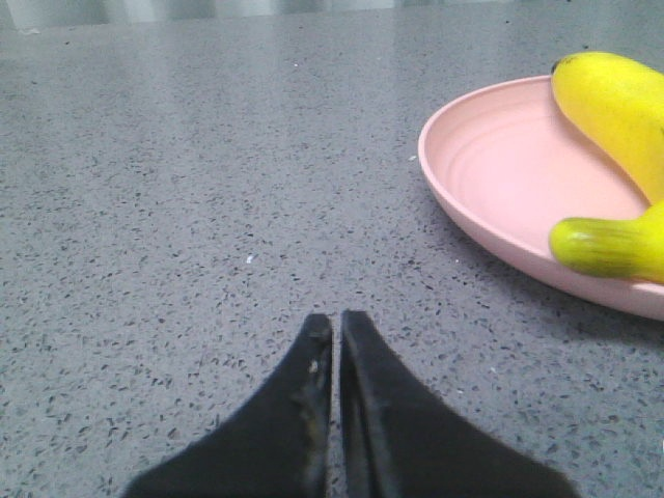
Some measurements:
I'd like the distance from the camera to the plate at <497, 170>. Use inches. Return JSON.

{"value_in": 10.4}

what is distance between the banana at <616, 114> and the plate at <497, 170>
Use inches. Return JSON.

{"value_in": 2.3}

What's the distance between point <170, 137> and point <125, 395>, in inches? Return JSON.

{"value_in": 8.1}

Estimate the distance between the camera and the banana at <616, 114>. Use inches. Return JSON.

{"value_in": 9.3}

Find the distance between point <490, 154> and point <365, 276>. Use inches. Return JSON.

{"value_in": 4.6}

